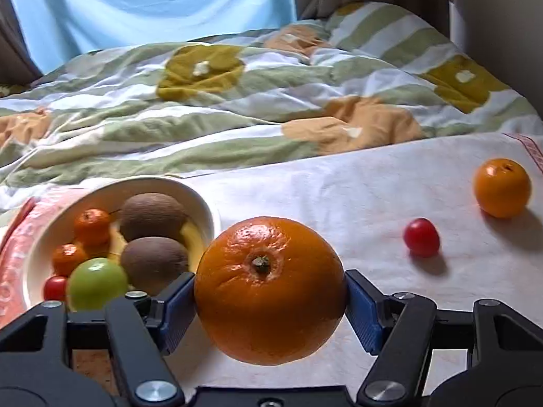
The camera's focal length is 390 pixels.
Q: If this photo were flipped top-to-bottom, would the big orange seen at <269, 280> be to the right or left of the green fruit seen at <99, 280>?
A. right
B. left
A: A
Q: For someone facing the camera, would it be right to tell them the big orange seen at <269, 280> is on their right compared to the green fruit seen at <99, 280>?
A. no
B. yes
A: A
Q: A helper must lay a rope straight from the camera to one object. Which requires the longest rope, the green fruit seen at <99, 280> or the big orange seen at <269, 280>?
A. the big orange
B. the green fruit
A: B
